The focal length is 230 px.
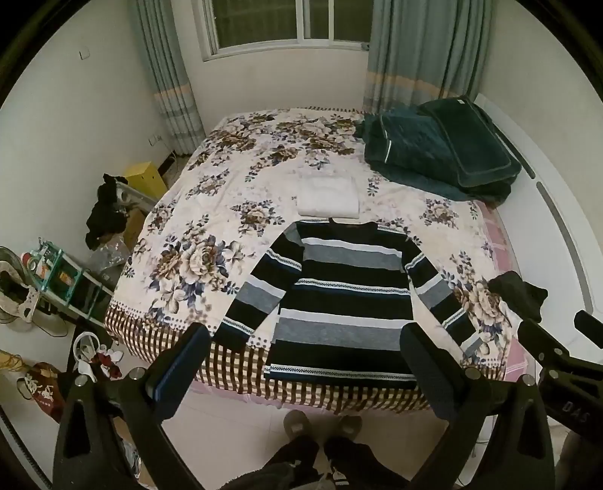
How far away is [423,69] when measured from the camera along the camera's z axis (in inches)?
47.27

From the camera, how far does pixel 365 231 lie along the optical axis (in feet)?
2.913

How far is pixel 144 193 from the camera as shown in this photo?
1.557m

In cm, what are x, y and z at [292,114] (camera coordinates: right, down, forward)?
(-7.3, -93.5, 148.6)

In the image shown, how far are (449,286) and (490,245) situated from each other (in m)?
0.397

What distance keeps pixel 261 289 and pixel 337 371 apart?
0.357 m

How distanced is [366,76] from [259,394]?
1999 millimetres

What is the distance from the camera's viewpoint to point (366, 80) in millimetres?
1406

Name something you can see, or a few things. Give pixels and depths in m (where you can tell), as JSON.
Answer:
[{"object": "folded white garment", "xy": [327, 197], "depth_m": 0.911}, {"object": "striped sweater", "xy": [347, 295], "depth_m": 0.752}, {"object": "floral bedspread", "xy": [211, 211], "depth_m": 0.968}, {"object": "yellow box", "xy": [145, 179], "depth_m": 1.460}, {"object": "small black garment", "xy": [519, 295]}]

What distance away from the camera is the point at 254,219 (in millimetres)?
915

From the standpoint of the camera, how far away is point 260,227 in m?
0.888

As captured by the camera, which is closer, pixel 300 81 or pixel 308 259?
pixel 308 259

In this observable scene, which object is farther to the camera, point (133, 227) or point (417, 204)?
point (133, 227)

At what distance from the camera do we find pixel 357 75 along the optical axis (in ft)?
4.713

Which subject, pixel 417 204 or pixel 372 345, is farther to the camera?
pixel 417 204

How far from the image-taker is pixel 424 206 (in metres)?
0.965

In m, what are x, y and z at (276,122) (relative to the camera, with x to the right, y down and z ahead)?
(-0.170, -0.829, 1.420)

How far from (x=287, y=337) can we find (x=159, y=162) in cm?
211.2
